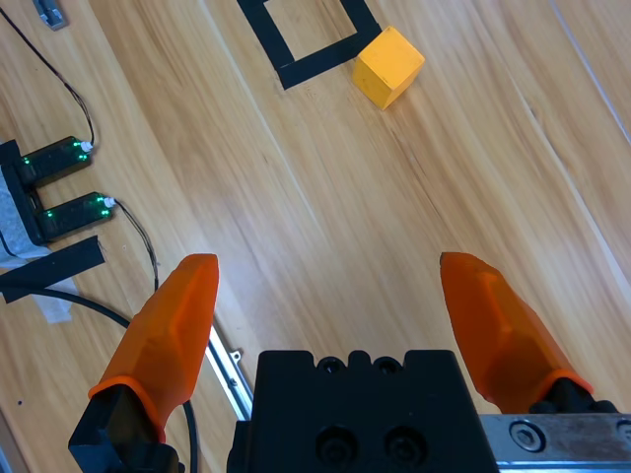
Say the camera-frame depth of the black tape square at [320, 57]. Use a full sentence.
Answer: Along the camera's viewing axis, the black tape square at [320, 57] is 34.2cm out.
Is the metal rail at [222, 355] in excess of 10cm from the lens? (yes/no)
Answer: Yes.
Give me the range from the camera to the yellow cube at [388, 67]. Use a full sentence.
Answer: The camera is separated from the yellow cube at [388, 67] by 30.3cm.
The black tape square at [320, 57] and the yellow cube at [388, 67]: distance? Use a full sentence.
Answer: The 3D distance between the black tape square at [320, 57] and the yellow cube at [388, 67] comes to 7.2cm.
